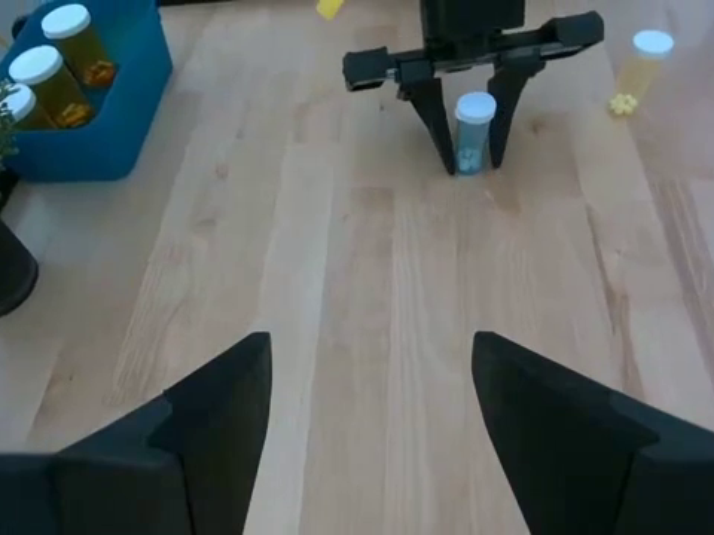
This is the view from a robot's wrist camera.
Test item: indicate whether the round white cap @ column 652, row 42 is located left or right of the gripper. Right!
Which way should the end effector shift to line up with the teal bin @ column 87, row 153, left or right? I'm going with left.
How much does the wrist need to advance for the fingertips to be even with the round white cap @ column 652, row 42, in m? About 0.281 m.
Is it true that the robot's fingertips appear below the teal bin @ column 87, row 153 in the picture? Yes.
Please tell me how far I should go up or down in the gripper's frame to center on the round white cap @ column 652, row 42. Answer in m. Shift 0.094 m up.
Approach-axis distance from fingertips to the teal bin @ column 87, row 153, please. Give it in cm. It's 30.4 cm.
